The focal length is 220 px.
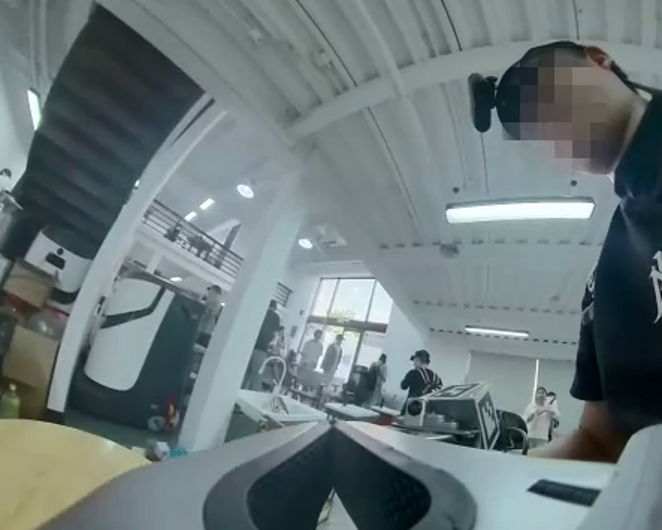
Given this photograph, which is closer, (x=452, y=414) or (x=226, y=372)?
(x=452, y=414)

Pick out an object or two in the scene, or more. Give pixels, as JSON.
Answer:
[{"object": "table", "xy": [6, 482]}]

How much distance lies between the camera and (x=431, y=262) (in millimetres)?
2740

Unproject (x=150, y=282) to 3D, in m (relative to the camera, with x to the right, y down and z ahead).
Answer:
(-1.216, 0.075, 1.299)

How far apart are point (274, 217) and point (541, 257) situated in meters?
2.807

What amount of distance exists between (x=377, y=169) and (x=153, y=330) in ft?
7.218

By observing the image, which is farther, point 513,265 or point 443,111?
point 513,265

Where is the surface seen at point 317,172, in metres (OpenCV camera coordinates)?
(-0.120, -0.841, 2.032)

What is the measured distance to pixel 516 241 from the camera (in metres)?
2.085

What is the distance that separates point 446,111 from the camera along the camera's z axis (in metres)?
1.382

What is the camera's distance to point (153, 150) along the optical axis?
168.0 cm

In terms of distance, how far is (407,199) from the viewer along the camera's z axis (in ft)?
7.191

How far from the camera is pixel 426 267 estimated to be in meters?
3.126

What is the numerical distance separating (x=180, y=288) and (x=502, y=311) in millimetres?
4595

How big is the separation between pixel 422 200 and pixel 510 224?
937 millimetres

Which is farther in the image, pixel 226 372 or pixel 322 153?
pixel 322 153

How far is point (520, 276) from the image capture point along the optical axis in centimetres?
250.3

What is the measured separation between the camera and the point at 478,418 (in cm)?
15.1
